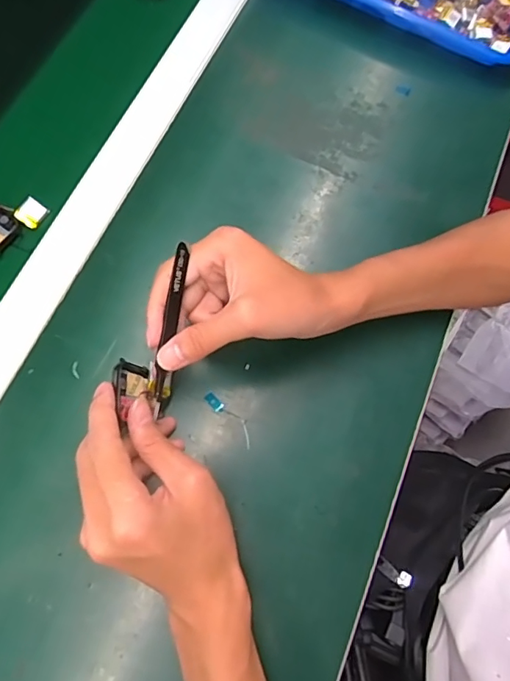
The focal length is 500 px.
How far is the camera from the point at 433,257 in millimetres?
372

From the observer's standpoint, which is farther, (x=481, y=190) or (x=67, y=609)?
(x=481, y=190)

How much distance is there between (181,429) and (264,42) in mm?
396

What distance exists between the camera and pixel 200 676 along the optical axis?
29.5 centimetres

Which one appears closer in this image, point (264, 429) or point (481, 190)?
point (264, 429)

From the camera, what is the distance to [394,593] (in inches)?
18.46

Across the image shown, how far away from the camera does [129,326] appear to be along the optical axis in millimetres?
403

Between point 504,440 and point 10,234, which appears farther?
point 504,440

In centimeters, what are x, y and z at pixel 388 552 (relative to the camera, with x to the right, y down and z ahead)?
(12.8, 20.3, 48.3)

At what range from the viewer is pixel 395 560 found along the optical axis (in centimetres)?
47.8

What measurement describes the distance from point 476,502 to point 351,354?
0.234 metres

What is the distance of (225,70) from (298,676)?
0.501m

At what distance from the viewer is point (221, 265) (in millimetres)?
333

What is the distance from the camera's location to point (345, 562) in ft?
1.177

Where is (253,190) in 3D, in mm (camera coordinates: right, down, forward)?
(-2, -132, 445)

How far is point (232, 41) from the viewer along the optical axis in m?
0.497

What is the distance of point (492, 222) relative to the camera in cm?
39.9

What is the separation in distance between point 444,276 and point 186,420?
0.222 meters

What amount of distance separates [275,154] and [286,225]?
0.072 m

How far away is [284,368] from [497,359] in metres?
0.717

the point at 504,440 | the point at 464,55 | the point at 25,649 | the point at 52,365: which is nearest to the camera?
the point at 25,649

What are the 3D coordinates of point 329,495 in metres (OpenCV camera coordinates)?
(0.055, 0.115, 0.373)

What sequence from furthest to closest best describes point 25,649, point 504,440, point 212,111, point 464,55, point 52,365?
1. point 504,440
2. point 464,55
3. point 212,111
4. point 52,365
5. point 25,649
